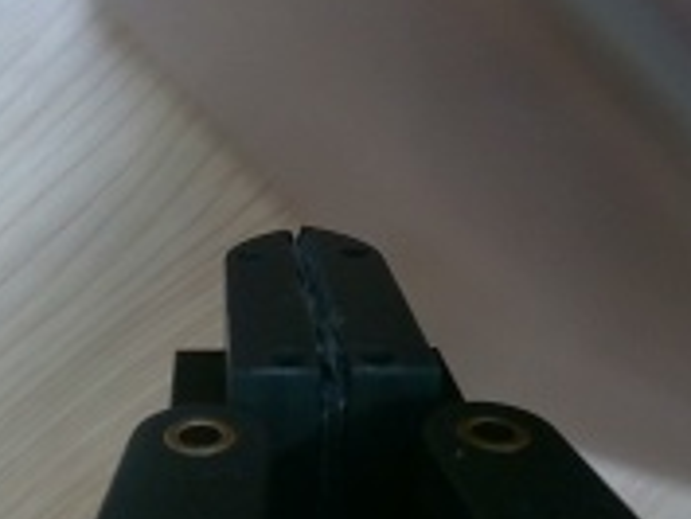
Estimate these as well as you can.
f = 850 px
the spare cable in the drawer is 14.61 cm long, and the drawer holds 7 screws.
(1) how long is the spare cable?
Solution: 14.61 cm
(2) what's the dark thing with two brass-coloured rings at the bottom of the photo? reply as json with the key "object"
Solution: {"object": "gripper"}
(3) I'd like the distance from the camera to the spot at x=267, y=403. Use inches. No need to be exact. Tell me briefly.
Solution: 3in, roughly.
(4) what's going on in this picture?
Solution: a black robot gripper with its jaws together is seen over a pale wood-grain surface, next to a blurry pinkish-grey area.
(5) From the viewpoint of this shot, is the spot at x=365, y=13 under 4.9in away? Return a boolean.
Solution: false
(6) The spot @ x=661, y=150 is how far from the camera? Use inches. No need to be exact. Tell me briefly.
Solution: Looks like 8in.
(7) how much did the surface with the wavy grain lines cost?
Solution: there's no way to tell its price from the photo.
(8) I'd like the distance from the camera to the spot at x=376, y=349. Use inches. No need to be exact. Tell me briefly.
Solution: That's 4in.
